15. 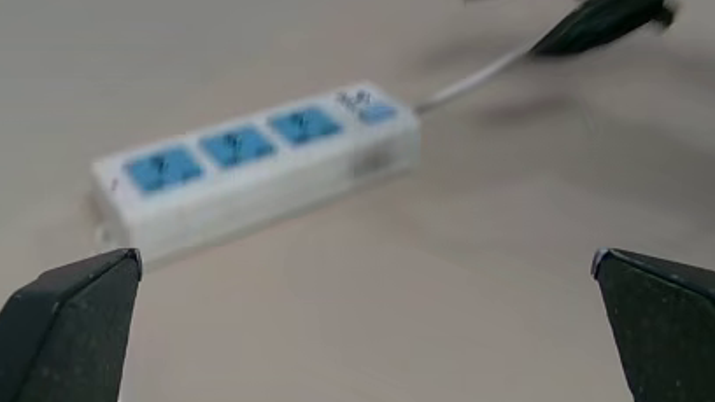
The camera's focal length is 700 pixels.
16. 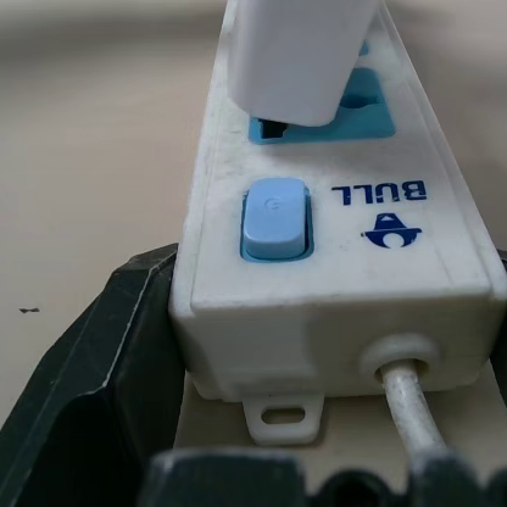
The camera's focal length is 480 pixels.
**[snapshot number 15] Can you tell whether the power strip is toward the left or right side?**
Left.

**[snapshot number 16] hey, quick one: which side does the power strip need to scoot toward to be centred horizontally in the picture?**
Left.

